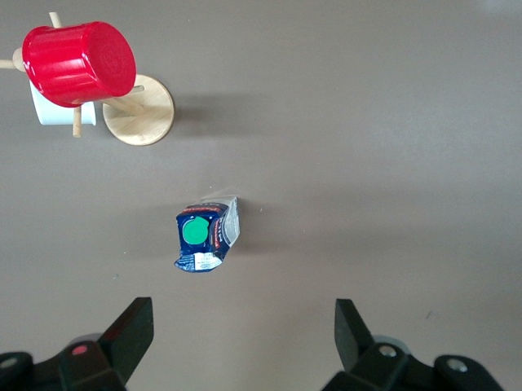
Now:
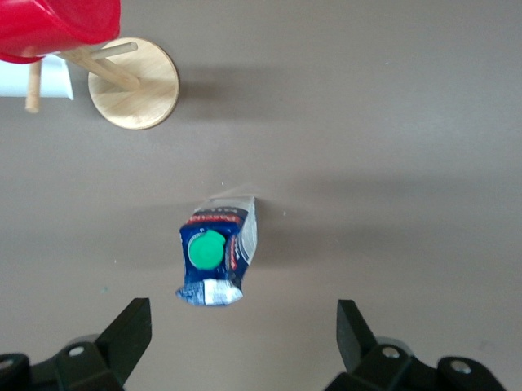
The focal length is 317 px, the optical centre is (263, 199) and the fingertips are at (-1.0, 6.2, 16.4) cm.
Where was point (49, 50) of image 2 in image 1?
[91, 100]
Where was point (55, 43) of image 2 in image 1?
[96, 96]
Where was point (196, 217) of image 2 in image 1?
[188, 209]
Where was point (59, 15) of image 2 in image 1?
[100, 80]
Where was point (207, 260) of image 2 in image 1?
[196, 238]
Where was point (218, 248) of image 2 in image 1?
[203, 229]
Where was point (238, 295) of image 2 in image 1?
[219, 262]
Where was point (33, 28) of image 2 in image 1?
[83, 88]
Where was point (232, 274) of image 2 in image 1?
[215, 250]
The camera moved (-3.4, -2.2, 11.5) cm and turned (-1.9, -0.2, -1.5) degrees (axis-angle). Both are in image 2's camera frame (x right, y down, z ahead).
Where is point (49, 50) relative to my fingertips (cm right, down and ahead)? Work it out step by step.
Same point in image 1: (91, 100)
Lens distortion: small
Corrected for the turn = (91, 100) rotated by (1.9, 0.2, 1.5) degrees = (93, 84)
Disparity in x = 93 − 49 = 44 px
Pixels from centre = 93 − 263 = -170 px
Depth = (focal length × move right − pixels from centre × move ahead) / disparity = (317 × (-3.4) − (-170) × 11.5) / 44 = (-1077.8 − (-1955)) / 44 = 877.2 / 44 = 19.9 cm
Right of the camera ≈ -13.6 cm
Down from the camera ≈ -9.5 cm
Offset = (right, down, depth) − fingertips = (-13.6, -9.5, 19.9) − (-1.0, 6.2, 16.4) = (-12.6, -15.7, 3.5) cm
Between the fingers? no
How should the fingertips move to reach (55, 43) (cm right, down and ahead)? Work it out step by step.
Same point in image 1: (96, 96)
Lens distortion: small
Corrected for the turn = (96, 96) rotated by (1.9, 0.2, 1.5) degrees = (98, 80)
Disparity in x = 98 − 55 = 43 px
Pixels from centre = 98 − 263 = -165 px
Depth = (focal length × move right − pixels from centre × move ahead) / disparity = (317 × (-3.4) − (-165) × 11.5) / 43 = (-1077.8 − (-1897.5)) / 43 = 819.7 / 43 = 19.1 cm
Right of the camera ≈ -12.7 cm
Down from the camera ≈ -9.5 cm
Offset = (right, down, depth) − fingertips = (-12.7, -9.5, 19.1) − (-1.0, 6.2, 16.4) = (-11.7, -15.7, 2.7) cm
Between the fingers? no
